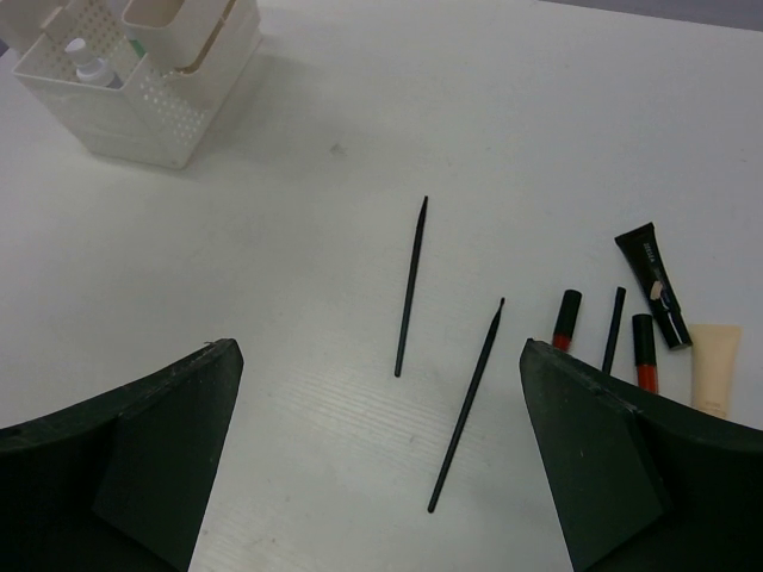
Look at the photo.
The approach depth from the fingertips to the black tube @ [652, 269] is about 0.150 m.
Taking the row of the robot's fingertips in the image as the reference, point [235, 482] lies below it.
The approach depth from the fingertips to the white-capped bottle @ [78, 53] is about 0.314 m.
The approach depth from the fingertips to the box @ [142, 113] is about 0.284 m.
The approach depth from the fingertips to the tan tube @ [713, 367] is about 0.083 m.
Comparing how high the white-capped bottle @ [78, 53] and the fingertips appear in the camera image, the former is higher.
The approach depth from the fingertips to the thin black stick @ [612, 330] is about 0.116 m.
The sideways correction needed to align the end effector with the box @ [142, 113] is 0.201 m left.
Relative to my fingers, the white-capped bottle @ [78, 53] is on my left.
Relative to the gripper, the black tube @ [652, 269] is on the right.
